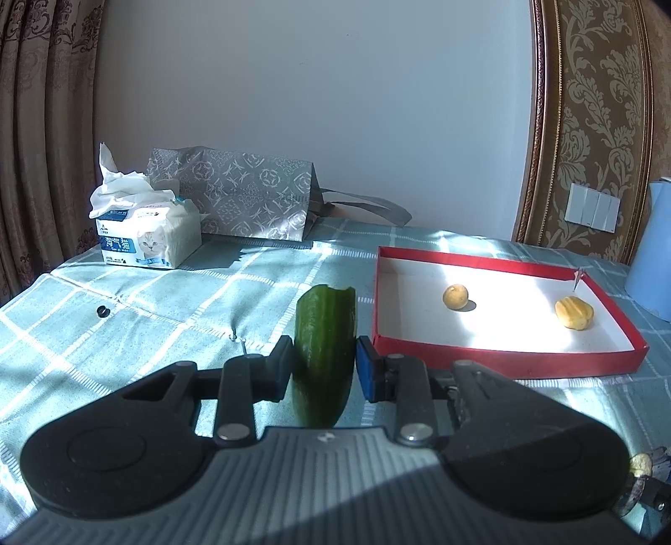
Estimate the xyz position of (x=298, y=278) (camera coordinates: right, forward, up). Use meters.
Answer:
(-0.032, 0.365, -0.015)

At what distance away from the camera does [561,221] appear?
55.7cm

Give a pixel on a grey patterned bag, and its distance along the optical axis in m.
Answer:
(252, 197), 0.453 m

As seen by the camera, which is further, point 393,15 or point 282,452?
point 393,15

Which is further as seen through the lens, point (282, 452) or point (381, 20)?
point (381, 20)

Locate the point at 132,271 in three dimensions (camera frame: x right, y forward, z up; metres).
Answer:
(-0.257, 0.358, -0.007)

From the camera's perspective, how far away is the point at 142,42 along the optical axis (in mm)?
642

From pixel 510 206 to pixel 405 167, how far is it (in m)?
0.26

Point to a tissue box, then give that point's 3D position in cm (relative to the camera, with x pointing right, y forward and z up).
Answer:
(147, 239), at (-22.3, 34.5, 3.3)

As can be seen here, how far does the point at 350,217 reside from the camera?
0.61 meters

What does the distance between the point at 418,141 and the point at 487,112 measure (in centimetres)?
18.3

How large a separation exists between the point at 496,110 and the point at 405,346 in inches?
25.05

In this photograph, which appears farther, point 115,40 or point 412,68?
point 115,40

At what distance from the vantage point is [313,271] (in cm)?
38.3

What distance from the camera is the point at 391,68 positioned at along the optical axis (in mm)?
587

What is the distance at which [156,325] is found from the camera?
0.867 feet

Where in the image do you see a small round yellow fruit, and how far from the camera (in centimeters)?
(455, 297), 30.1 centimeters

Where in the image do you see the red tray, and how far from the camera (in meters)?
[503,356], 0.207 meters

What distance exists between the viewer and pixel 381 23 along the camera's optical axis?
0.55 m

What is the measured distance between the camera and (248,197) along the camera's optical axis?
453mm

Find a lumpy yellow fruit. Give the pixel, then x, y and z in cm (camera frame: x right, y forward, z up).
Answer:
(573,312), at (28.8, 27.5, -5.5)

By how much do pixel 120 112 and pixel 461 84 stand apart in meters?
0.98
